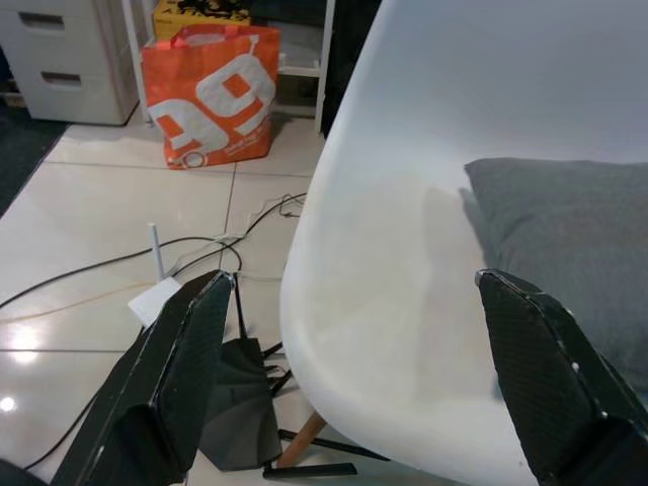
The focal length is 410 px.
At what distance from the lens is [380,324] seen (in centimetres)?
38.7

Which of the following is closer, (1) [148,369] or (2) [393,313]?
(1) [148,369]

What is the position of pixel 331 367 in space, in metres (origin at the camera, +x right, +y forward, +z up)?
(0.003, 0.360, -0.111)

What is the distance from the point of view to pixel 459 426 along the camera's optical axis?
1.057 ft

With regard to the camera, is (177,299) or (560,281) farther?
(560,281)

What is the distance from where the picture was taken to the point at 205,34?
1.06 m

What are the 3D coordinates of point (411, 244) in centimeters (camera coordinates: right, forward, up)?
(9.0, 45.3, -0.6)

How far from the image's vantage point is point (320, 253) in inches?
16.90

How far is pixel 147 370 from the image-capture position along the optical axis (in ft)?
0.23

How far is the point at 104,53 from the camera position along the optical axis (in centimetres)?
109.6

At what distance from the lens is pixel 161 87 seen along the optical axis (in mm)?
988

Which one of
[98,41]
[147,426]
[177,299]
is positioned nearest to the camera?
[147,426]

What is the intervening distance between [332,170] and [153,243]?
48.5 cm

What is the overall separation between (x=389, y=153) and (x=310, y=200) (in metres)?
0.12

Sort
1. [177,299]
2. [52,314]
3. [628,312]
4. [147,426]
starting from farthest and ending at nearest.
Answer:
[52,314] → [628,312] → [177,299] → [147,426]

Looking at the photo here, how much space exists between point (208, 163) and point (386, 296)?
0.89 m

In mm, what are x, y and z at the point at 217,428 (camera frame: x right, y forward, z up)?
(-183, 679, -313)

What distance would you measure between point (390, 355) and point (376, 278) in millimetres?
83

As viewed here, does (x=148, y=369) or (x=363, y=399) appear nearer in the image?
(x=148, y=369)

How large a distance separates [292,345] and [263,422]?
391 millimetres

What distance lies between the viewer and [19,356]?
0.75 m

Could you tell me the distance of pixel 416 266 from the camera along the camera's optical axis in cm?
43.5

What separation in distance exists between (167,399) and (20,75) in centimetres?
138.8
